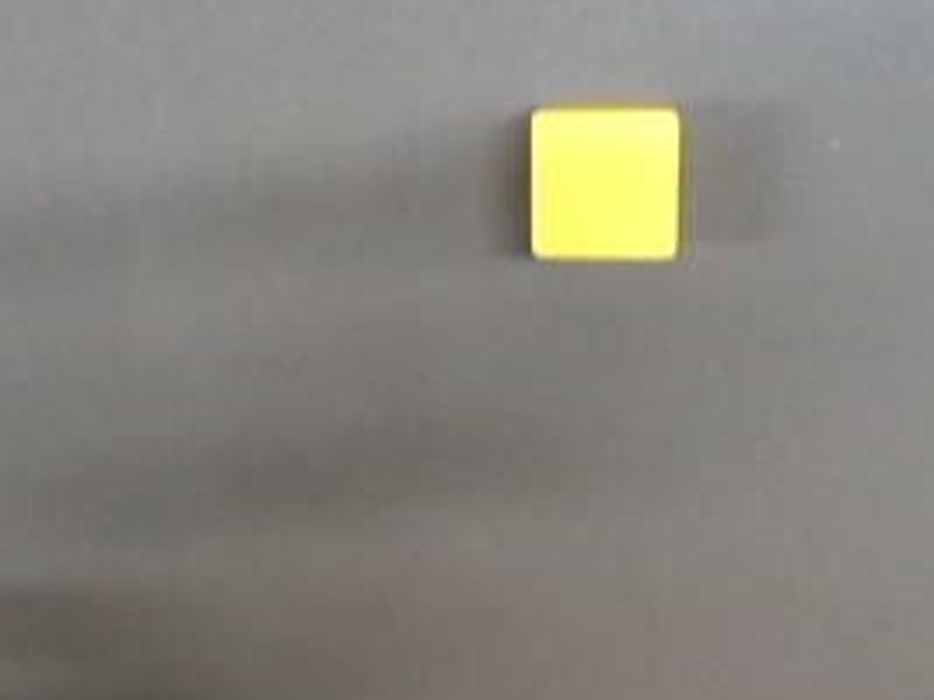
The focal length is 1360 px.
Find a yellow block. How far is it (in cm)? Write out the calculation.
Location: (610, 162)
Opposite edges: (606, 106), (606, 260)
Apparent size = 260 − 106 = 154 px
Physical size ≈ 5.3 cm
Distance from the camera = focal length × physical size ÷ apparent size = 1360 × 5.3 ÷ 154 = 46.8 cm
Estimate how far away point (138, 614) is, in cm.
57.1
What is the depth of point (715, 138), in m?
0.501
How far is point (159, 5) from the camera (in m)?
0.504
